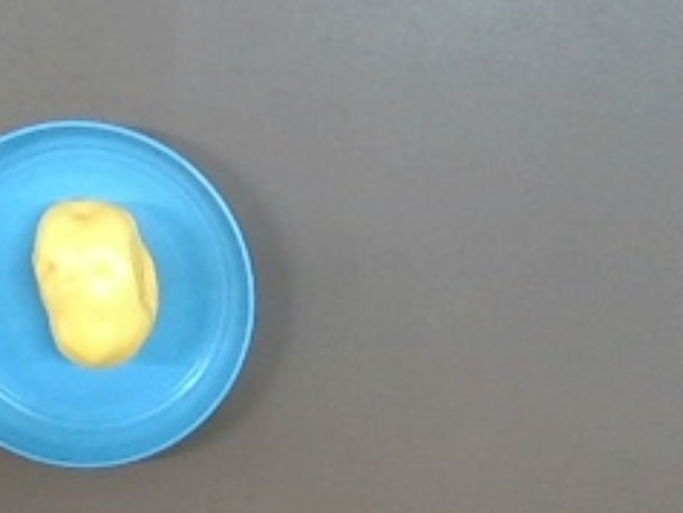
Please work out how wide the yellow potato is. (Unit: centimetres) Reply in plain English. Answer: Somewhere near 6.3 cm.
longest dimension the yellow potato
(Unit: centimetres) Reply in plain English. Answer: Maybe 9.2 cm.
